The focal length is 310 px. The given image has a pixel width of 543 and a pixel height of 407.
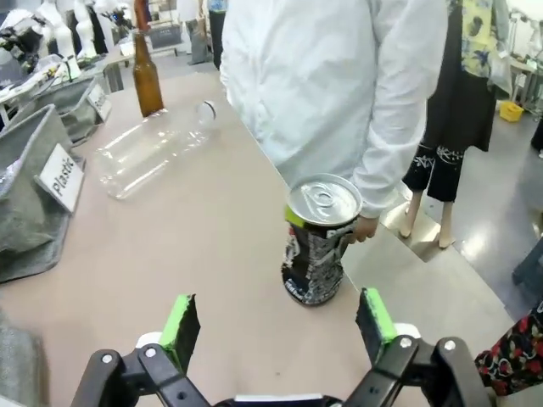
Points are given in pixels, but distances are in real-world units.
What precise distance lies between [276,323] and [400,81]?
0.384m

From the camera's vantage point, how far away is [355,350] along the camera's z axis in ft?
0.736

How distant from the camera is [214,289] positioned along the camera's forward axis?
27.9cm

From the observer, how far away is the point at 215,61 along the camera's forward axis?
398.8cm

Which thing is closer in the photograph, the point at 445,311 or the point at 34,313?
the point at 34,313

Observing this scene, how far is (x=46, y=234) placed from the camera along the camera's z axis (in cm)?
30.1

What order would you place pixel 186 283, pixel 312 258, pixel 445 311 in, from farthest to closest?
pixel 445 311
pixel 186 283
pixel 312 258

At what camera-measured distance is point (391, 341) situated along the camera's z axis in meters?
0.096

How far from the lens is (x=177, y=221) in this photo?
1.164 feet

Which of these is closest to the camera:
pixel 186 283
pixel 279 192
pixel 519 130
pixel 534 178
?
pixel 186 283

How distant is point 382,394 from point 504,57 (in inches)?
50.65

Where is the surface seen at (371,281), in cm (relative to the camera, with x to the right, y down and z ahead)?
(48.0, 34.4, 137.9)

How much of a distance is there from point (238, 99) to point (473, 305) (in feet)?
4.643

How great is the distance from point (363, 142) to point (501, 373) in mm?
763

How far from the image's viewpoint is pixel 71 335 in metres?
0.233

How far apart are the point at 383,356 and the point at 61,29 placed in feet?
7.771

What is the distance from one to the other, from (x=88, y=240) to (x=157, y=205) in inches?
4.02

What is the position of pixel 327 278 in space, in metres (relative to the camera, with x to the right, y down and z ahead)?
(0.047, 0.057, 0.246)

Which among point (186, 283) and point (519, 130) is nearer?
point (186, 283)

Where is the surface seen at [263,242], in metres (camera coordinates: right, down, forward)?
(-0.008, 0.035, 0.324)

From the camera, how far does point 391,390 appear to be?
73mm

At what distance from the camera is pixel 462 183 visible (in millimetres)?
1971

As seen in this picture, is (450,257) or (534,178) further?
(534,178)
